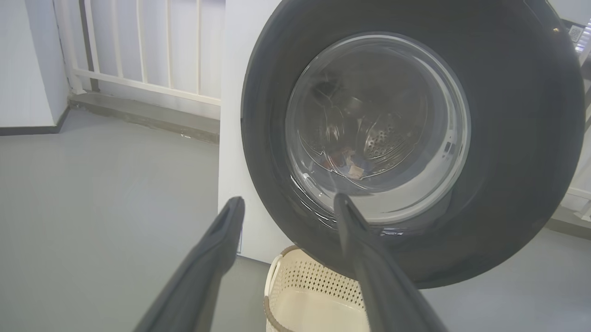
If I'm looking through this camera, how far away is the white railing at (141, 51) in meters? Tell me briefly.

The white railing at (141, 51) appears at a camera distance of 1.27 meters.

If I'm looking through this camera, how far away is the spot at pixel (467, 311) in meters? Tell me briefly.

The spot at pixel (467, 311) appears at a camera distance of 0.66 meters.

If I'm looking through this camera, how far away is the spot at pixel (100, 115) in meters? Tell me briefly.

The spot at pixel (100, 115) appears at a camera distance of 1.46 meters.

If I'm looking through this camera, how far away is the spot at pixel (129, 90) in meters? Tell me briefly.

The spot at pixel (129, 90) appears at a camera distance of 1.48 meters.

If I'm looking through this camera, how far away is the spot at pixel (209, 50) in meters? Tell me briefly.

The spot at pixel (209, 50) appears at a camera distance of 1.23 meters.

If I'm looking through this camera, how far away is the spot at pixel (394, 47) in meters? Tell me briefly.

The spot at pixel (394, 47) appears at a camera distance of 0.38 meters.

